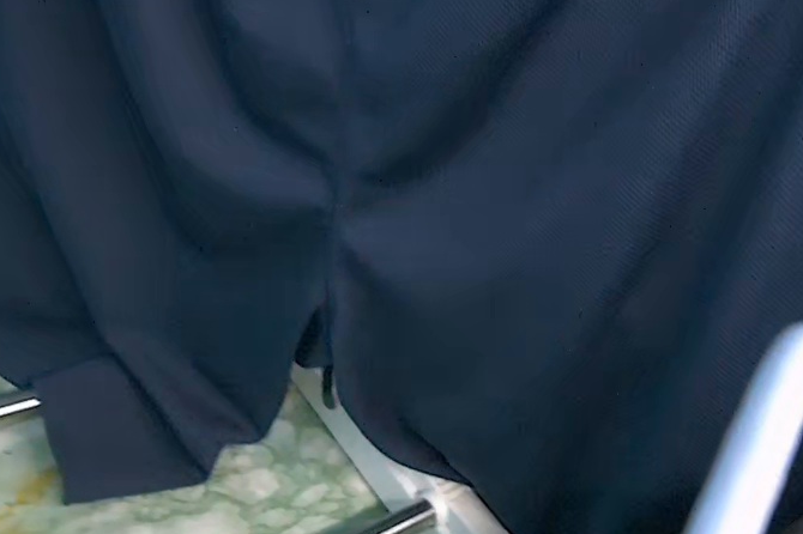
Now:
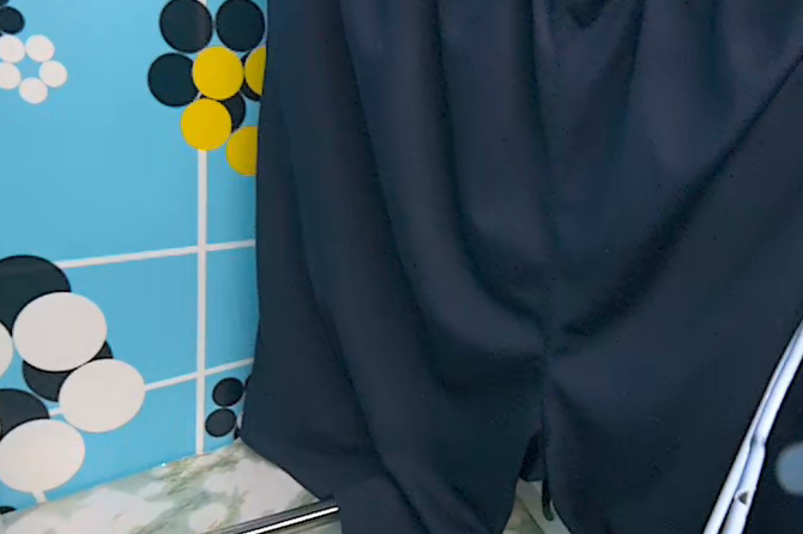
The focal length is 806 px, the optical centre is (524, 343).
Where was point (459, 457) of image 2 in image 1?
[213, 335]
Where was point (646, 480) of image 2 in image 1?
[461, 367]
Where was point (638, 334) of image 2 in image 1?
[459, 189]
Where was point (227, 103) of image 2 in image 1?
out of view
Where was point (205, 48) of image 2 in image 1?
out of view
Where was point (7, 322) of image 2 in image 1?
out of view
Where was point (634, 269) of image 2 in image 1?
[461, 101]
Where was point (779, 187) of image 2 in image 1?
[665, 0]
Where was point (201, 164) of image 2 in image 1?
out of view
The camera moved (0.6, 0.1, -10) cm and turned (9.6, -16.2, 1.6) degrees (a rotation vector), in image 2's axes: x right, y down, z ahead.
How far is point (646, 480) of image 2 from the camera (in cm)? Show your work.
Match in image 1: (461, 367)
Lens distortion: small, but non-square pixels can throw off triangulation
Depth: about 46.6 cm
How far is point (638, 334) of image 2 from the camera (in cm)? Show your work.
Match in image 1: (459, 189)
Lens distortion: small, but non-square pixels can throw off triangulation
Depth: about 42.9 cm
